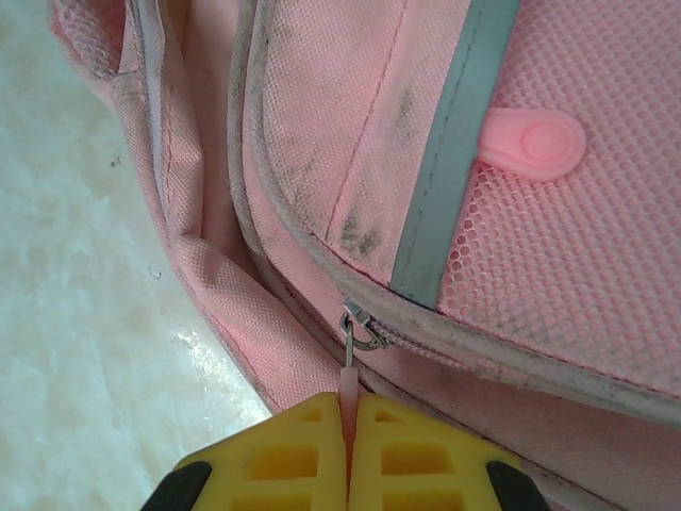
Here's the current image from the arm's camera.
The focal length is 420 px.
Input: Is the point at (339, 448) at a shallower depth than the point at (6, 217)?
Output: yes
Input: The point at (0, 196) — depth? Report lengths in centimeters. Digits only.
Output: 20.6
Input: So how far away from us is the point at (82, 250) in this picture? Report lengths in centimeters. Digits only.
Output: 19.3
Input: What's the z-distance of the point at (90, 481) from the camera? Report lengths in centimeters. Digits only.
Output: 17.9
Input: How far into the scene is the point at (88, 91), counting from the camera? Report lengths in centimeters. Digits only.
Output: 20.2
Input: Range to the point at (88, 170)? Report lengths in centimeters. Digits only.
Output: 19.7
Input: Straight-line distance, the point at (6, 217) to the point at (0, 196)? Report lengths in centimeters. Digits only.
Output: 1.2
Input: how far apart the point at (339, 448) and the point at (88, 91)
Report lengths in centimeters. Digits only.
Output: 21.4
